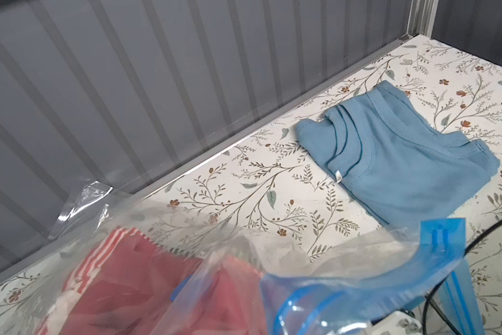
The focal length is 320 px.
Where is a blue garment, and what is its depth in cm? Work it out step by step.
Pixel: (412, 172)
Edge pixels: (345, 101), (457, 206)
Apparent span = sqrt((457 - 345)^2 + (206 - 101)^2) = 154 px
Real span ≈ 23.2 cm
Depth = focal length * real span / apparent span = 320 * 23.2 / 154 = 48.2 cm
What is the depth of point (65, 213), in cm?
48.6
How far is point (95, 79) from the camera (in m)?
0.416
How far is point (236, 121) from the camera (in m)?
0.582
